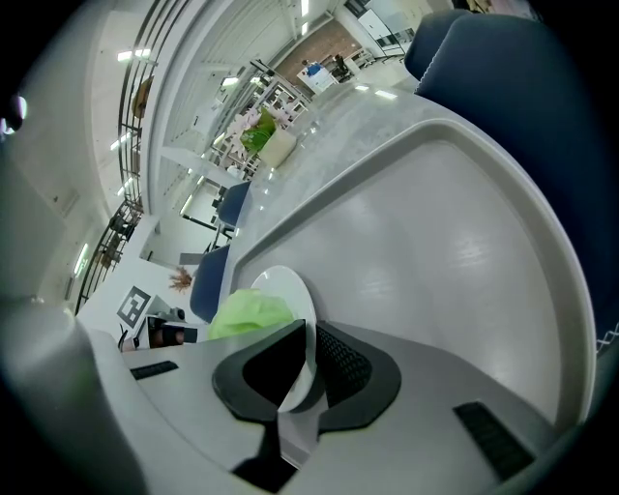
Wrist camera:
The camera sees pixel (204,269) at a depth of 574 millimeters.
Comparing how far pixel (214,261) and pixel (416,237) are from the camera, the nearer is pixel (416,237).
Taking depth into account, pixel (204,269) and pixel (398,198) are 733 millimeters apart.
The vector from pixel (416,237) to pixel (195,303) has a length of 705 millimeters.
Between pixel (195,303) and pixel (431,167), the object deeper in the scene is pixel (195,303).
By my estimate, pixel (362,314) is 99 millimeters from the camera.
